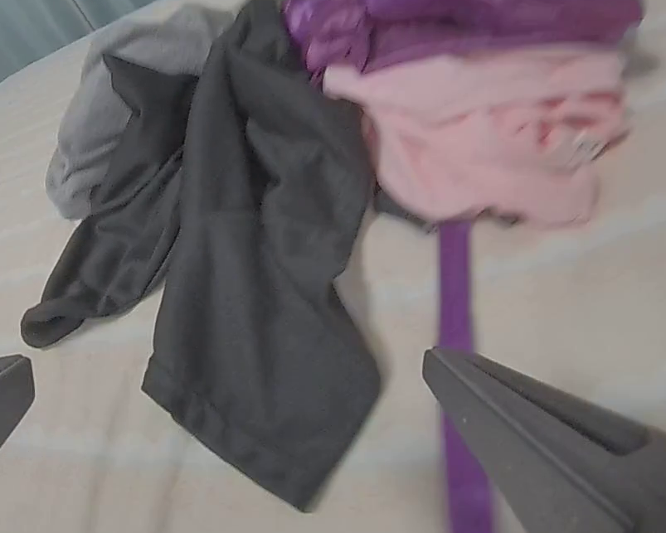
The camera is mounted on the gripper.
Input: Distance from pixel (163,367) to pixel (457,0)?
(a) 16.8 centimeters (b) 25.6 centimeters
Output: (b) 25.6 centimeters
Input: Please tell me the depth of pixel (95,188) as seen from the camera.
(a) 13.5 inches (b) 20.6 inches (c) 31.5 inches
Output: (a) 13.5 inches
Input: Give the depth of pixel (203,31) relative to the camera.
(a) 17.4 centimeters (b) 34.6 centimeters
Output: (b) 34.6 centimeters
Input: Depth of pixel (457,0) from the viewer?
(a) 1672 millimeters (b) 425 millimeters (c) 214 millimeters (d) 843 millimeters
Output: (c) 214 millimeters
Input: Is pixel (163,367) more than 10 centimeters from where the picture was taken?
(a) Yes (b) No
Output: (a) Yes
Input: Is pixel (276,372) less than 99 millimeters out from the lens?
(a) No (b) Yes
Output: (a) No
